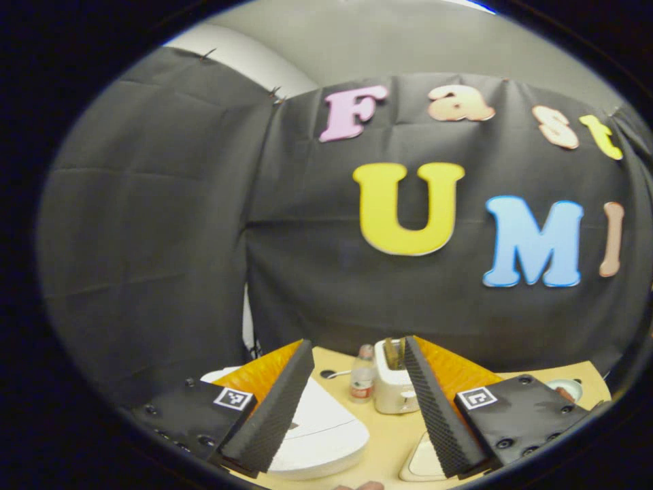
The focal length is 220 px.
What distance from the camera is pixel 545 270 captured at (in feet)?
1.33

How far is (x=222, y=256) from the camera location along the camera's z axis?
81.1 cm

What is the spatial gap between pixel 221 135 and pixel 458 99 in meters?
0.98

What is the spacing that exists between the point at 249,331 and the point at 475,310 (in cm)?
96.4

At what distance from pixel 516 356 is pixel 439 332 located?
1.104 feet

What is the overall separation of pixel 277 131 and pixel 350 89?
0.41 m

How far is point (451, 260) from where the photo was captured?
23.17 inches

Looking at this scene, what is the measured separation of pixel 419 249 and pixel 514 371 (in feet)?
2.17

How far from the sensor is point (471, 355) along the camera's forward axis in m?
0.53

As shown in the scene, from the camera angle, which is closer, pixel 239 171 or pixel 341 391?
pixel 341 391

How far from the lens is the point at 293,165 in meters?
0.86

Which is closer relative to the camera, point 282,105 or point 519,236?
point 519,236

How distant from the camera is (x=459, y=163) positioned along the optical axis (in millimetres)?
562

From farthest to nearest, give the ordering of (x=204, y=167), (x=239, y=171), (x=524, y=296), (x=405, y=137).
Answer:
(x=239, y=171) > (x=204, y=167) > (x=405, y=137) > (x=524, y=296)

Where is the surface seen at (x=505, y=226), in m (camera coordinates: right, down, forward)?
(0.541, -0.069, 0.494)

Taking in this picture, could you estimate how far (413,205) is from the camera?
0.64m

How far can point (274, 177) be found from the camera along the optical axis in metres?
0.88

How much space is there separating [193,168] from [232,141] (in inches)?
9.25

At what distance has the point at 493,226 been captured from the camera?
51.5 cm

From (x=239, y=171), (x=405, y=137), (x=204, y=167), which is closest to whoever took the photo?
(x=405, y=137)

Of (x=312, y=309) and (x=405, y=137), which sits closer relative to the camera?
(x=405, y=137)

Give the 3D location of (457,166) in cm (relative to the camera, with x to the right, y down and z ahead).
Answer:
(41.0, -29.6, 56.3)

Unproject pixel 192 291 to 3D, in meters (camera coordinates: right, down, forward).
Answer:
(-0.515, 0.191, 0.694)
